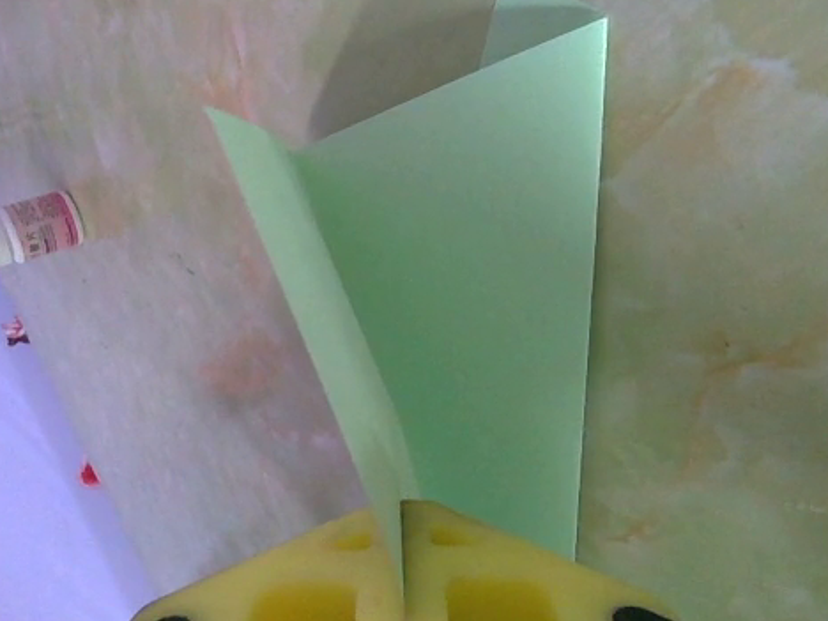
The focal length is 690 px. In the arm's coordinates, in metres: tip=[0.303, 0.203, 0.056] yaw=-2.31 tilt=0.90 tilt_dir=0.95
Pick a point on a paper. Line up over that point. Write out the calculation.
Paper: pixel (429, 232)
Going straight down, the gripper lands at: (597, 399)
Gap right in the image ≈ -0.029 m
Gap up in the image ≈ 0.025 m
Image right, in the arm's axes = (cos(yaw), sin(yaw)) = (cos(-2.31), sin(-2.31)) = (-0.674, -0.739)
Image up, in the arm's axes = (-sin(yaw), cos(yaw)) = (0.739, -0.674)
Move = gap right * image right + gap up * image up = -0.029 * (-0.674, -0.739) + 0.025 * (0.739, -0.674) = (0.038, 0.005) m
New position = tip + move = (0.303, 0.203) + (0.038, 0.005) = (0.341, 0.208) m
Length of the move = sqrt(0.038^2 + 0.005^2) = 0.038 m
Lined up already (within 0.02 m)? 0.038 >= 0.02, so no
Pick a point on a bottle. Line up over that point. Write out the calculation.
Bottle: pixel (27, 230)
Going straight down, the gripper lands at: (597, 399)
Gap right in the image ≈ -0.287 m
Gap up in the image ≈ -0.063 m (as if seen from straight overhead; perspective puts the point's pixel above the landing spot)
Image right, in the arm's axes = (cos(yaw), sin(yaw)) = (cos(-2.31), sin(-2.31)) = (-0.674, -0.739)
Image up, in the arm's axes = (-sin(yaw), cos(yaw)) = (0.739, -0.674)
Move = gap right * image right + gap up * image up = -0.287 * (-0.674, -0.739) + (-0.063) * (0.739, -0.674) = (0.147, 0.255) m
New position = tip + move = (0.303, 0.203) + (0.147, 0.255) = (0.450, 0.458) m
Length of the move = sqrt(0.147^2 + 0.255^2) = 0.294 m
Lined up already (within 0.02 m)? 0.294 >= 0.02, so no
